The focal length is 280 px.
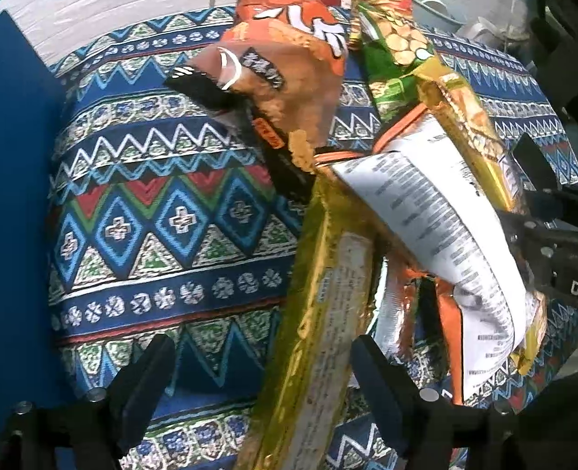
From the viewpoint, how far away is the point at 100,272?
12.3cm

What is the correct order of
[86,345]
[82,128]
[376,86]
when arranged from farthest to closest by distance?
[376,86] > [82,128] > [86,345]

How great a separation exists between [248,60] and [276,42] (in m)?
0.03

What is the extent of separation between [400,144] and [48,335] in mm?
213

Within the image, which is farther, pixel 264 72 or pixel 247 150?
pixel 247 150

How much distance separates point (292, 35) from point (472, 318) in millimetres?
159

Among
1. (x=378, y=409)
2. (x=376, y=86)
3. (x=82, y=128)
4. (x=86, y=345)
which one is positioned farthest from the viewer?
(x=376, y=86)

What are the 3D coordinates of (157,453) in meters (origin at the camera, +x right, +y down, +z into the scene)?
(-0.065, 0.111, 0.099)

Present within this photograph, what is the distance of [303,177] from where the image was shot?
15.0cm

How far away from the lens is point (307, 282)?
0.13m

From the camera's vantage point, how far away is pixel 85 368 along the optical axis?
108mm

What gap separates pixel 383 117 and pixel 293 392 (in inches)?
7.96

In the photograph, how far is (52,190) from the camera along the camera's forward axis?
0.14 meters

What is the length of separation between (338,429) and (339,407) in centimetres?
4.0

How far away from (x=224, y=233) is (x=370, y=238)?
0.08m

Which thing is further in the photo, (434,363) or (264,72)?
(434,363)

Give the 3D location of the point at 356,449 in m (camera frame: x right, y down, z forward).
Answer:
(0.042, 0.120, 0.123)

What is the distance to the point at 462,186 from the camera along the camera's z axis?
9.6 centimetres

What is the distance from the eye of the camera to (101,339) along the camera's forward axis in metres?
0.11

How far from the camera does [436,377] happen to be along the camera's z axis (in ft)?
0.48

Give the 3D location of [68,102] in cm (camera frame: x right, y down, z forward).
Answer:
(-16.9, -11.2, 15.3)

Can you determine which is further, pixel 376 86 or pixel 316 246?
pixel 376 86

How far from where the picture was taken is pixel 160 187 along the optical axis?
149 millimetres
